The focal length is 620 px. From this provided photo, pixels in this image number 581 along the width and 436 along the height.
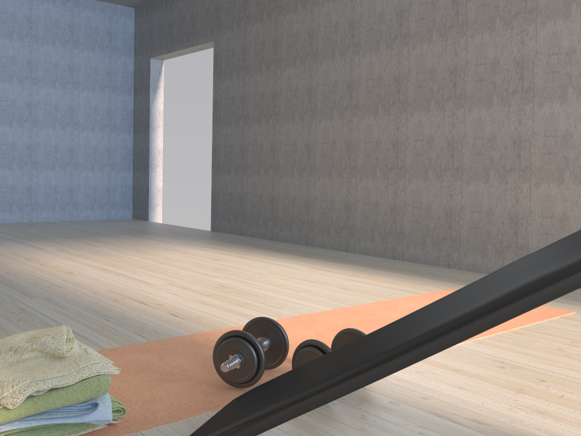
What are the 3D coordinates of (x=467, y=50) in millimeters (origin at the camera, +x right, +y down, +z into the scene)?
(1219, -1153, 4277)

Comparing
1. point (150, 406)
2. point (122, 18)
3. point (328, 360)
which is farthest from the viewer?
point (122, 18)

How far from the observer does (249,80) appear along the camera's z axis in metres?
6.16

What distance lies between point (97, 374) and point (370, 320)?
1509 millimetres

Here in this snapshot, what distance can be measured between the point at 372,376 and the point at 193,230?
19.1 feet

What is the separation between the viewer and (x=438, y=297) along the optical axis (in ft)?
11.1

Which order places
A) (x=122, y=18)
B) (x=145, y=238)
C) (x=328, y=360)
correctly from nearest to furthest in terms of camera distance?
1. (x=328, y=360)
2. (x=145, y=238)
3. (x=122, y=18)

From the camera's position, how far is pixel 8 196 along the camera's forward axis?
7147mm

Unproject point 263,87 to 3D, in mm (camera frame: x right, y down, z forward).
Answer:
(-259, -1266, 5991)

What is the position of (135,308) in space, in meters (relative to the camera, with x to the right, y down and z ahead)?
(-0.74, 0.43, 2.93)

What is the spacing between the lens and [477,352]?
2.37 metres

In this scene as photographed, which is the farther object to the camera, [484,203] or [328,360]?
[484,203]

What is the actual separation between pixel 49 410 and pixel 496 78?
3.56 meters

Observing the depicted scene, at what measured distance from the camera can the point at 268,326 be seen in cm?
205

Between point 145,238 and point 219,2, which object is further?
point 219,2

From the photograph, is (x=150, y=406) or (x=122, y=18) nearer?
(x=150, y=406)

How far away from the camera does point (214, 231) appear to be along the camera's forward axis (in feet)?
22.0

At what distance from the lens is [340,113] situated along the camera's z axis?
5214 mm

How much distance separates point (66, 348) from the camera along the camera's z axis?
168 cm

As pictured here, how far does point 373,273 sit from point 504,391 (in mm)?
2220

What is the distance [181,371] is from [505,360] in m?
1.16

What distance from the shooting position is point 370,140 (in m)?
4.98

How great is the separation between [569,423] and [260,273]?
2527mm
